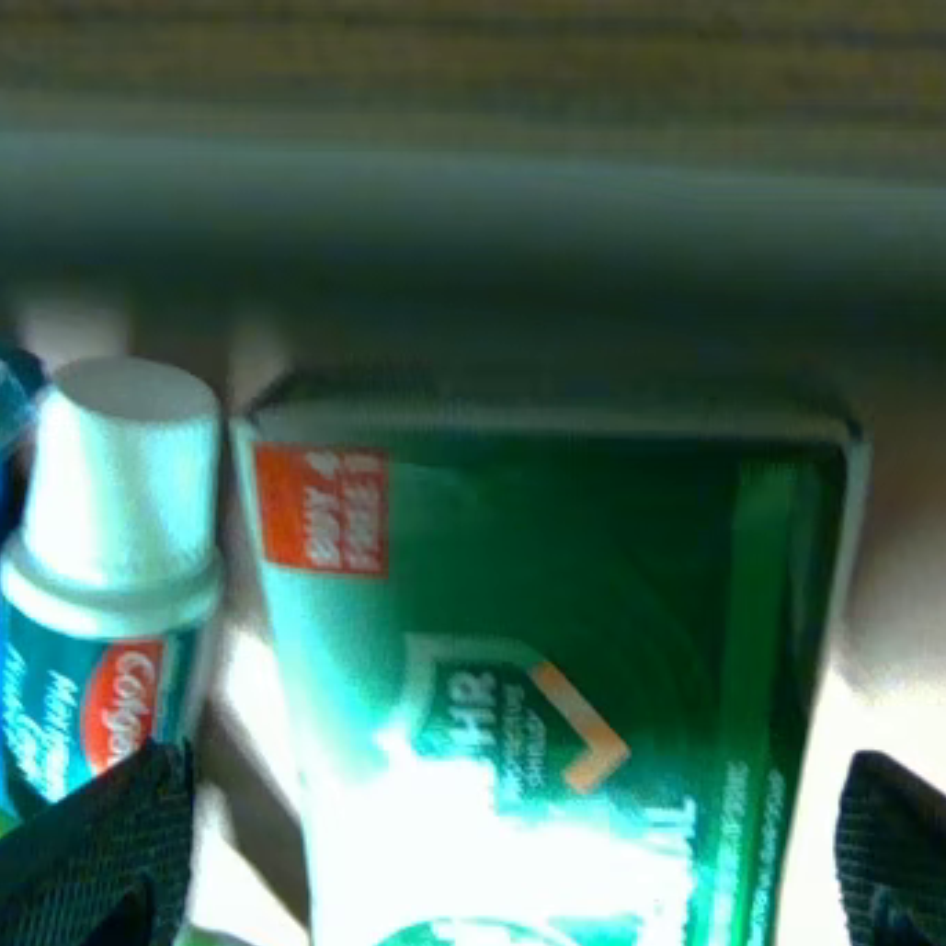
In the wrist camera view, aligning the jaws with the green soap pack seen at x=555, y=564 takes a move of 0.004 metres to the right and 0.033 metres up.
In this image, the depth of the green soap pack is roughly 0.077 metres.
